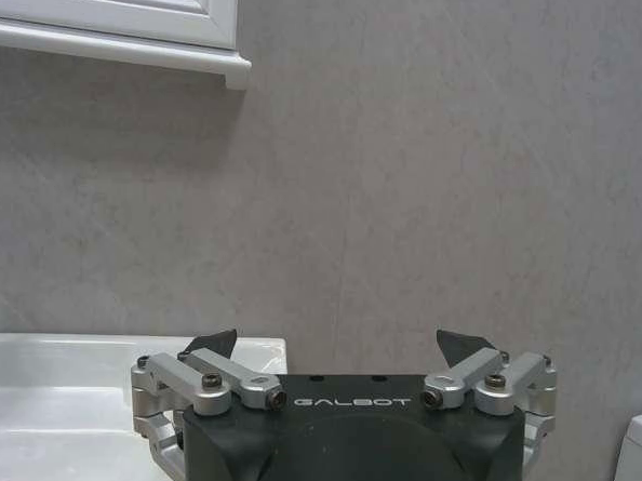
Prompt: Say the depth of pixel [393, 338]. A rough figure will do.
Response: Its depth is about 70 cm.

Prompt: Say the depth of pixel [78, 455]. A rough figure will do.
Response: Its depth is about 47 cm.

Prompt: Say the depth of pixel [128, 185]. A rough figure will do.
Response: Its depth is about 58 cm.

Prompt: Say the depth of pixel [315, 19]. A rough figure will do.
Response: Its depth is about 59 cm.

Prompt: Say the depth of pixel [147, 109]. A rough figure will do.
Response: Its depth is about 57 cm.

Prompt: Say the depth of pixel [268, 136]. A rough figure will do.
Response: Its depth is about 61 cm.

Prompt: How far does pixel [393, 338] sit from pixel [78, 455]? A rough figure will do.
Response: Somewhere around 47 cm.

Prompt: Distance of pixel [164, 151] from the lens? A rough figure will do.
Response: It's about 58 cm away.

